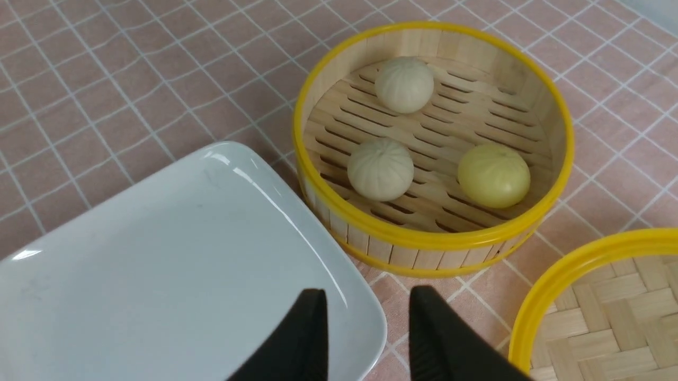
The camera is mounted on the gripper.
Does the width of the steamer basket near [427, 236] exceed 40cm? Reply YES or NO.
NO

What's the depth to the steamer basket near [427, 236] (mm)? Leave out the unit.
335

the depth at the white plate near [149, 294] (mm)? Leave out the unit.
376

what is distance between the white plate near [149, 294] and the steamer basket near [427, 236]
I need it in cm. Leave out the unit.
21.9

